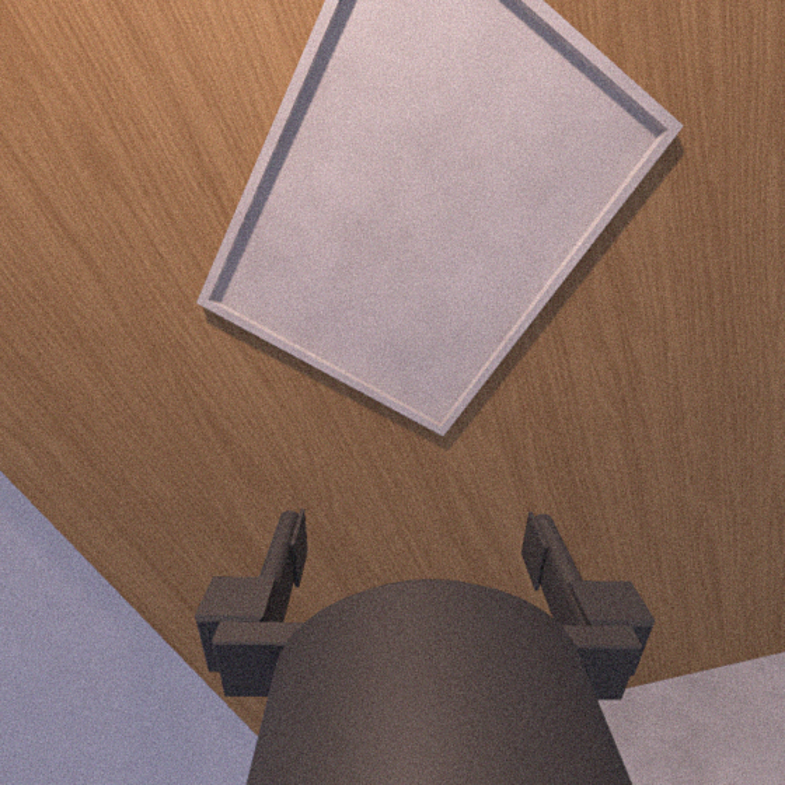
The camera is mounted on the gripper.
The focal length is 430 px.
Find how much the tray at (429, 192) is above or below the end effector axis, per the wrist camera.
Jog 111 millimetres up.
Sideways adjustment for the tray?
Looks like 22 millimetres to the right.
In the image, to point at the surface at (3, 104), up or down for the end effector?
Go up to aim at the surface at (3, 104).
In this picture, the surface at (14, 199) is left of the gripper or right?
For the surface at (14, 199), it's left.
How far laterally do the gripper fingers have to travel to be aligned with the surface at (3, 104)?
295 millimetres to the left.
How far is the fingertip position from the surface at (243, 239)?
302 millimetres.
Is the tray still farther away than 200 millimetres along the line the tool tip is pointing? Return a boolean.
true
